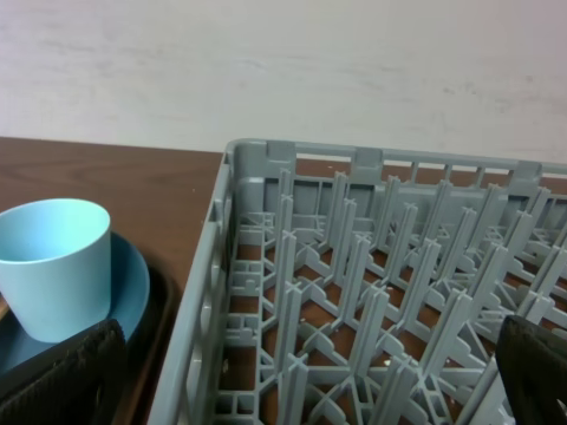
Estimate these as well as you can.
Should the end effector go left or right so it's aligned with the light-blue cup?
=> Left
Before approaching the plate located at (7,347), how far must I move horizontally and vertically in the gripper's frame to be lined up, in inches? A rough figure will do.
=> 8 inches left; 5 inches down
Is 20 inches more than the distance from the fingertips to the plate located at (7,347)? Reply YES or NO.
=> YES
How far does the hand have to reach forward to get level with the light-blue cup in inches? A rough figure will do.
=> 7 inches
